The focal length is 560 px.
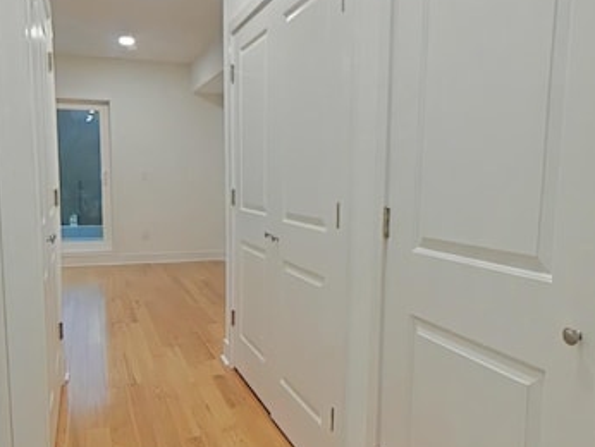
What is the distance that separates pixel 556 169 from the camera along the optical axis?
3.54 ft

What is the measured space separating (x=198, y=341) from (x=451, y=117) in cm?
303

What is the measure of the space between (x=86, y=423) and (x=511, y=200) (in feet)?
7.50

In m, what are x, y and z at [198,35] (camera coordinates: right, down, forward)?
(-1.04, -1.96, 5.96)

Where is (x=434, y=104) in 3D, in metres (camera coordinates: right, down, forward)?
(0.34, -0.30, 1.43)

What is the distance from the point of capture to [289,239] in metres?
2.45

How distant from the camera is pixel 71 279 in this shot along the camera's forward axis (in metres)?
6.21

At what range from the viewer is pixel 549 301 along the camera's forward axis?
1.08 metres

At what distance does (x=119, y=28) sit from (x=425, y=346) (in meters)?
5.24

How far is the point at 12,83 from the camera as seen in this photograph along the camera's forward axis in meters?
1.66

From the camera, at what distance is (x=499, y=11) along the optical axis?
48.1 inches

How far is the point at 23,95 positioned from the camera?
1.68 meters

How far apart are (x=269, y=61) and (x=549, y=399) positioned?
201 cm

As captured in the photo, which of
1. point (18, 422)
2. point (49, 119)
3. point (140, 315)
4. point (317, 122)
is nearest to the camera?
point (18, 422)

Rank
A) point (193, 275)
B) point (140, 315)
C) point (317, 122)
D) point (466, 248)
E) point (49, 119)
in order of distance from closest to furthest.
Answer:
1. point (466, 248)
2. point (317, 122)
3. point (49, 119)
4. point (140, 315)
5. point (193, 275)

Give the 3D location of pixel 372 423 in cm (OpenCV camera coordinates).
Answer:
(23, 62, 170)

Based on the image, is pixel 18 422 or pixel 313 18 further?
pixel 313 18

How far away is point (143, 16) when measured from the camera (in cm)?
529

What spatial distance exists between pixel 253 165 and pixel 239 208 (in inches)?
15.3

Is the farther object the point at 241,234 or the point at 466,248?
the point at 241,234

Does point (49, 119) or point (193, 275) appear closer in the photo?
point (49, 119)

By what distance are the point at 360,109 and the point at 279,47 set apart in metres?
0.88

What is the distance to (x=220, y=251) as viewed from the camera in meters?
7.86
